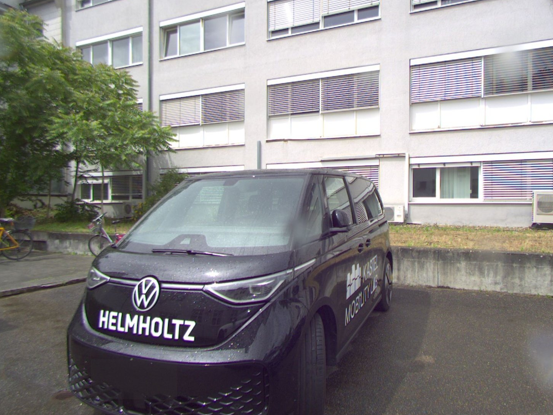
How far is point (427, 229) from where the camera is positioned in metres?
10.1

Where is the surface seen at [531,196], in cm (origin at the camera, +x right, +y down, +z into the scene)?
(742, -30, 1061)

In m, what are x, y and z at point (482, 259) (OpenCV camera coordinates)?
(3.52, 0.86, 6.30)

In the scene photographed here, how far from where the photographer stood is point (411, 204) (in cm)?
1201

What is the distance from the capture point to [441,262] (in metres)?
6.61

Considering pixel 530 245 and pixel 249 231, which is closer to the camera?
pixel 249 231

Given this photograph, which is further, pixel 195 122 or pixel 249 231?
pixel 195 122

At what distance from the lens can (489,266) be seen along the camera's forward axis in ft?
20.5

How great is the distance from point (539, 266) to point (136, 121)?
479 inches

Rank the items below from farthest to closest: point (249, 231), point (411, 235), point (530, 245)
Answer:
point (411, 235)
point (530, 245)
point (249, 231)

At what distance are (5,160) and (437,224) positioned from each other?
529 inches

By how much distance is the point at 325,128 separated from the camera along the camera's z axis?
1344 centimetres

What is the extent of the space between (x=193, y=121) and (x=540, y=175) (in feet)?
41.3

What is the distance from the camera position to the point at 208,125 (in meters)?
15.7

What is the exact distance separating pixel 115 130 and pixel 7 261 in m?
4.80

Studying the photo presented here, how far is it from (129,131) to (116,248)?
32.5ft

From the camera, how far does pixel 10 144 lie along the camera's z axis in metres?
12.4

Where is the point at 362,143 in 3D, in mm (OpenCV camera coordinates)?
(2929, -2086, 12669)

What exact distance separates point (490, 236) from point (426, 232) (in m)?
1.66

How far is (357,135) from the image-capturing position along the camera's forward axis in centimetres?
1277

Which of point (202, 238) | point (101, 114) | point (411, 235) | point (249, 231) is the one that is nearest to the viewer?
point (202, 238)

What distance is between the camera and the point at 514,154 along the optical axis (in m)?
10.7

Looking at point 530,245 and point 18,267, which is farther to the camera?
point 18,267
